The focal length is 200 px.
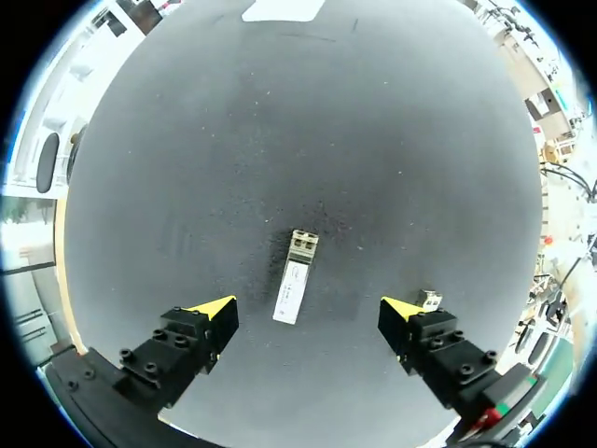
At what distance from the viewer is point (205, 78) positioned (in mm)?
113

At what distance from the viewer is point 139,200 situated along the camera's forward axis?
11.3cm

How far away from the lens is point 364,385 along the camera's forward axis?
114 millimetres

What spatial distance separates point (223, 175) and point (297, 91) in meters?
0.078

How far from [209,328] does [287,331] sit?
2.32 inches

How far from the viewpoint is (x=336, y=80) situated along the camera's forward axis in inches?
4.48

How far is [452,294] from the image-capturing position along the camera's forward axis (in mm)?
115

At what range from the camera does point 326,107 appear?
0.374ft

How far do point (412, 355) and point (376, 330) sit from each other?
52 millimetres

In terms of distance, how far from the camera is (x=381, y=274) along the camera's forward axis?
4.50 inches

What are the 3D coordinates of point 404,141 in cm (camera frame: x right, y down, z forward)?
(6.7, -6.0, 11.5)

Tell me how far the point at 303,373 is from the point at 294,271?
0.082m

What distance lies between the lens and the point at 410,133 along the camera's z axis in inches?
4.51

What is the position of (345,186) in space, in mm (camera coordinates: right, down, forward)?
(23, -25, 114)

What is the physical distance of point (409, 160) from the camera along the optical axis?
11.5 cm

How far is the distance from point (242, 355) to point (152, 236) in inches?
4.27

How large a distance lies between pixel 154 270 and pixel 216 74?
0.166m

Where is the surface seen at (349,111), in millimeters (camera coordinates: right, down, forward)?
(28, -79, 114)
